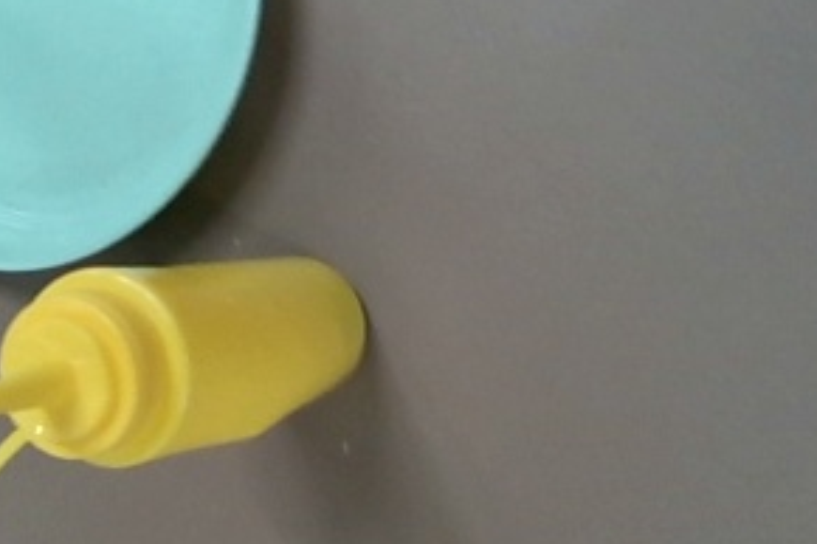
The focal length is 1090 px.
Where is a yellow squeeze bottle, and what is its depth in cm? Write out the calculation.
Pixel: (192, 362)
Opposite edges: (72, 271), (151, 461)
Apparent size = √((151 − 72)² + (461 − 271)²) = 206 px
Real size ≈ 4.8 cm
Distance = focal length × real size / apparent size = 1090 × 4.8 / 206 = 25.4 cm
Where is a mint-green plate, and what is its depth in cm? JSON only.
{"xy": [32, 1], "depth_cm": 42.5}
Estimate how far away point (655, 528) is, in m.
0.329
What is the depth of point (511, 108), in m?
0.350
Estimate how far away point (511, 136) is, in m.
0.350
